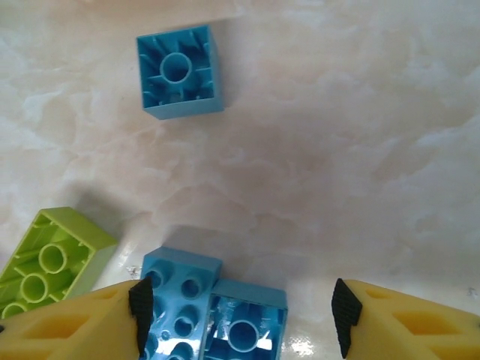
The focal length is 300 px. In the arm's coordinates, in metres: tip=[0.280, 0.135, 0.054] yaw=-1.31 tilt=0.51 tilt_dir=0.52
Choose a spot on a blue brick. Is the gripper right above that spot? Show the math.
Blue brick: pixel (178, 60)
Going straight down, the gripper lands at: (255, 261)
Error right in the picture ≈ -0.029 m
Error up in the picture ≈ 0.089 m
Picture right, in the arm's axes = (cos(yaw), sin(yaw)) = (cos(-1.31), sin(-1.31)) = (0.258, -0.966)
Picture up, in the arm's axes = (-sin(yaw), cos(yaw)) = (0.966, 0.258)
Move = error right × picture right + error up × picture up = -0.029 × (0.258, -0.966) + 0.089 × (0.966, 0.258) = (0.078, 0.051) m
Target = tip + move = (0.280, 0.135) + (0.078, 0.051) = (0.358, 0.186) m
Length of the move = √(0.078² + 0.051²) = 0.093 m
Lined up (within 0.02 m)? 0.093 ≥ 0.02, so no
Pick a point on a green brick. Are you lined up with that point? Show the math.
Green brick: pixel (64, 251)
Going straight down, the gripper lands at: (255, 261)
Error right in the picture ≈ -0.081 m
Error up in the picture ≈ 0.007 m
Picture right, in the arm's axes = (cos(yaw), sin(yaw)) = (cos(-1.31), sin(-1.31)) = (0.258, -0.966)
Picture up, in the arm's axes = (-sin(yaw), cos(yaw)) = (0.966, 0.258)
Move = error right × picture right + error up × picture up = -0.081 × (0.258, -0.966) + 0.007 × (0.966, 0.258) = (-0.014, 0.080) m
Target = tip + move = (0.280, 0.135) + (-0.014, 0.080) = (0.266, 0.215) m
Length of the move = √((-0.014)² + 0.080²) = 0.081 m
Lined up (within 0.02 m)? 0.081 ≥ 0.02, so no
